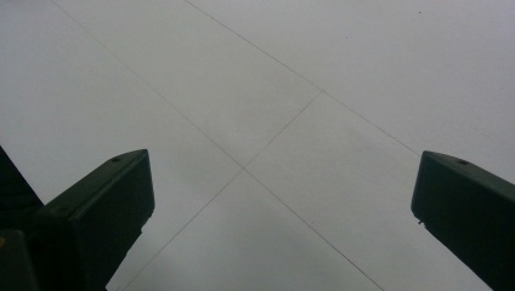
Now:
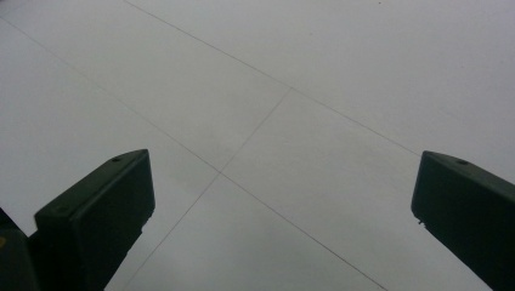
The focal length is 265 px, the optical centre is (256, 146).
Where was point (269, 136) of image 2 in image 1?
[295, 137]
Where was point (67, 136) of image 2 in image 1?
[94, 115]
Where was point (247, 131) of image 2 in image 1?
[273, 129]
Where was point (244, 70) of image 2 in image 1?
[276, 68]
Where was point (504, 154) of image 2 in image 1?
out of view
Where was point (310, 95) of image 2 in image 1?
[341, 99]
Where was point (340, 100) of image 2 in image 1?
[371, 108]
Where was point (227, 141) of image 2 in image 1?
[253, 137]
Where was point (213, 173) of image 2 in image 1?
[236, 169]
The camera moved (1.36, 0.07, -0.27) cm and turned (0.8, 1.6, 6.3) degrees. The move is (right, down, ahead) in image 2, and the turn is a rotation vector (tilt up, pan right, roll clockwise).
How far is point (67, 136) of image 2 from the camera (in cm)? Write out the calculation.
In image 1: (94, 115)
Lens distortion: small
With the camera's turn undone = (94, 115) rotated by (-0.8, -1.6, -6.3) degrees = (82, 137)
Parallax in x = 82 - 67 = 15 px
Pixels from centre = 82 - 256 = -174 px
Depth = (focal length * move right - pixels from centre * move ahead) / parallax = (265 * 1.36 - (-174) * (-0.27)) / 15 = (360.4 - 46.98) / 15 = 313.42 / 15 = 20.9 cm
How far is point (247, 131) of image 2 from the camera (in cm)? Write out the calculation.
In image 1: (273, 129)
Lens distortion: small
With the camera's turn undone = (273, 129) rotated by (-0.8, -1.6, -6.3) degrees = (264, 131)
Parallax in x = 264 - 247 = 17 px
Pixels from centre = 264 - 256 = 8 px
Depth = (focal length * move right - pixels from centre * move ahead) / parallax = (265 * 1.36 - 8 * (-0.27)) / 17 = (360.4 - (-2.16)) / 17 = 362.56 / 17 = 21.3 cm
